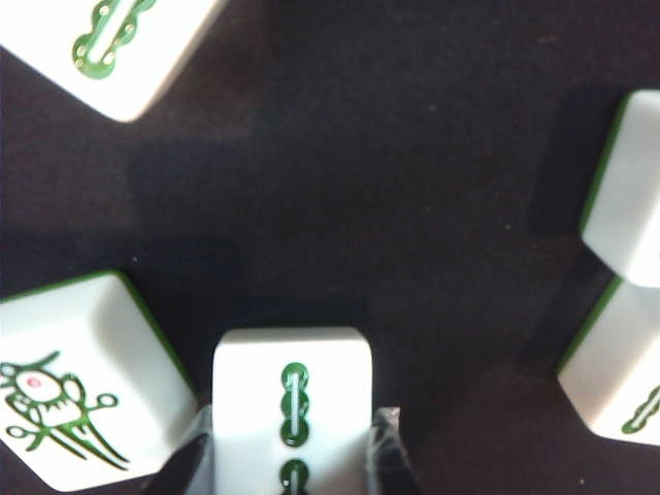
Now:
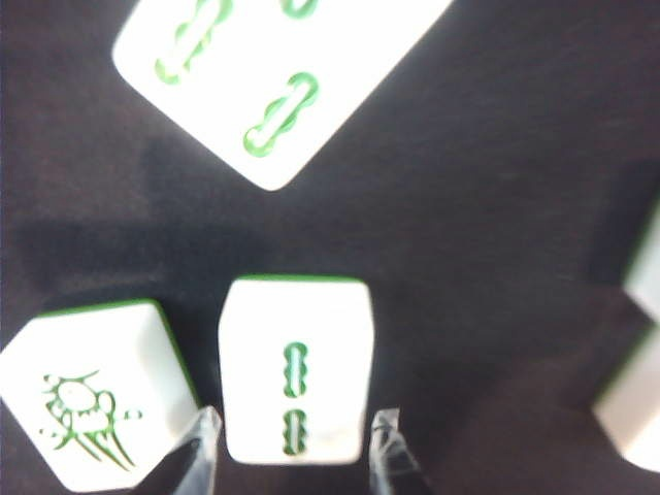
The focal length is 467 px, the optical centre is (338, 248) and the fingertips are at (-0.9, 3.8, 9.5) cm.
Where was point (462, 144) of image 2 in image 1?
[378, 72]
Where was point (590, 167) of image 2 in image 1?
[531, 95]
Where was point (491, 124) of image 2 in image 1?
[409, 44]
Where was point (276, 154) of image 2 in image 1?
[120, 73]
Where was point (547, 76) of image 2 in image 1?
out of view
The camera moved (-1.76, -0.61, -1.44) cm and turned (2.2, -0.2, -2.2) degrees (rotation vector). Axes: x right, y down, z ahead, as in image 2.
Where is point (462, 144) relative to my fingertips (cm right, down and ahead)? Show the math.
Same point in image 1: (378, 72)
Lens distortion: small
Corrected for the turn = (378, 72) rotated by (-2.2, 0.2, 2.2) degrees = (385, 94)
Shift in x = 385 − 462 = -77 px
Pixels from centre = 385 − 338 = 47 px
Depth = (focal length × move right − pixels from centre × move ahead) / shift = (467 × (-1.76) − 47 × (-1.44)) / (-77) = (-821.92 − (-67.68)) / (-77) = -754.24 / (-77) = 9.8 cm
Right of the camera = (x − centre x) × depth / focal length = (462 − 338) × 9.8 / 467 = 2.6 cm
Down from the camera = (y − centre y) × depth / focal length = (144 − 248) × 9.8 / 467 = -2.2 cm
From the fingertips = (right, down, depth) − fingertips = (2.6, -2.2, 9.8) − (-0.9, 3.8, 9.5) = (3.5, -6.0, 0.3) cm
Would the fingertips close on that exact spot? no
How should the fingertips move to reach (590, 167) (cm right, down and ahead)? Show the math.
Same point in image 1: (531, 95)
Lens distortion: small
Corrected for the turn = (531, 95) rotated by (-2.2, 0.2, 2.2) degrees = (536, 122)
Shift in x = 536 − 590 = -54 px
Pixels from centre = 536 − 338 = 198 px
Depth = (focal length × move right − pixels from centre × move ahead) / shift = (467 × (-1.76) − 198 × (-1.44)) / (-54) = (-821.92 − (-285.12)) / (-54) = -536.8 / (-54) = 9.9 cm
Right of the camera = (x − centre x) × depth / focal length = (590 − 338) × 9.9 / 467 = 5.3 cm
Down from the camera = (y − centre y) × depth / focal length = (167 − 248) × 9.9 / 467 = -1.7 cm
From the fingertips = (right, down, depth) − fingertips = (5.3, -1.7, 9.9) − (-0.9, 3.8, 9.5) = (6.2, -5.5, 0.4) cm
Would the fingertips close on that exact spot? no
